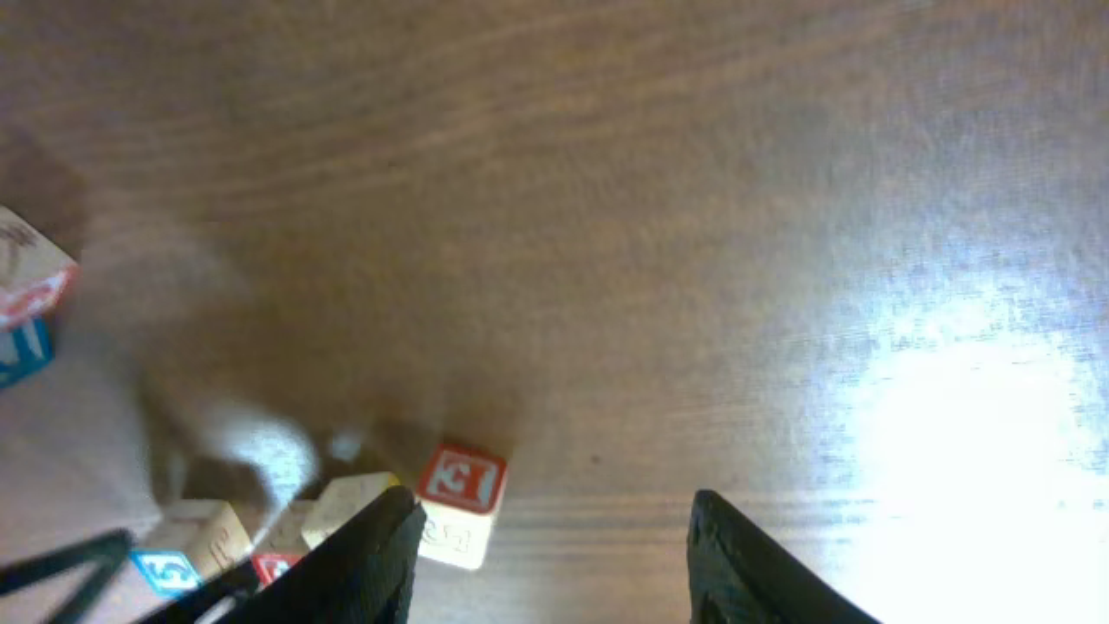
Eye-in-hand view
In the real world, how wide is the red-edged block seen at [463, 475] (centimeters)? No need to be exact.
Roughly 3 centimeters.
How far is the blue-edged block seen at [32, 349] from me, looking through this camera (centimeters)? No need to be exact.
Roughly 23 centimeters.
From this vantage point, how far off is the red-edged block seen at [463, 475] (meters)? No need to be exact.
Roughly 0.22 meters.
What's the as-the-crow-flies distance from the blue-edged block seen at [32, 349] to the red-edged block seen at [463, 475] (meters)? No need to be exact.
Roughly 0.19 meters.
